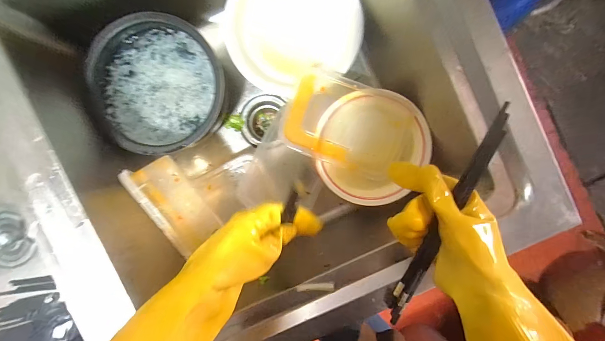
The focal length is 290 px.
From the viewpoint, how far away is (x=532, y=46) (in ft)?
3.94

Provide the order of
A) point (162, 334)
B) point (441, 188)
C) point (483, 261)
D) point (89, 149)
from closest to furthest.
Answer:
1. point (162, 334)
2. point (483, 261)
3. point (441, 188)
4. point (89, 149)

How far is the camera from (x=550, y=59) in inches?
45.70

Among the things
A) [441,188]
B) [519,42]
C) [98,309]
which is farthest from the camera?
[519,42]

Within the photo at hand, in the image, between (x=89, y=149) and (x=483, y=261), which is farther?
(x=89, y=149)

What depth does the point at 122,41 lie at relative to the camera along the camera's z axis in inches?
21.00

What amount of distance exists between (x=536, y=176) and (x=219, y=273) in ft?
1.28

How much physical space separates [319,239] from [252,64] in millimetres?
375

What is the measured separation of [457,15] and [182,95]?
491 mm

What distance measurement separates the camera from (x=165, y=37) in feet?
1.82

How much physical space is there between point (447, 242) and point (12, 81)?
55.0cm

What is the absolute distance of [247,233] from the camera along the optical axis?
0.31 meters

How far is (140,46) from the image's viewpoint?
55.5cm

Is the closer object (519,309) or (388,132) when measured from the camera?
(519,309)

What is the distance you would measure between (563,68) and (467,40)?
1153 mm

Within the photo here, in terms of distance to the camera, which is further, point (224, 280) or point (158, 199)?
point (158, 199)

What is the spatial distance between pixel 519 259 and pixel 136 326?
148.9 centimetres

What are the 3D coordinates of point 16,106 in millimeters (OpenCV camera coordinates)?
(-367, -81, 376)

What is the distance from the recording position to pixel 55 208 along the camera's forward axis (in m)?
0.38

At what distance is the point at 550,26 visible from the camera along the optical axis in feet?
3.77

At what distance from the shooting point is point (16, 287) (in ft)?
1.99

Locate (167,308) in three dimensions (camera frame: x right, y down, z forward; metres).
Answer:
(-0.119, 0.123, 0.260)

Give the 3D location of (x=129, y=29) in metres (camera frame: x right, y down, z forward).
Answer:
(-0.293, -0.239, 0.497)
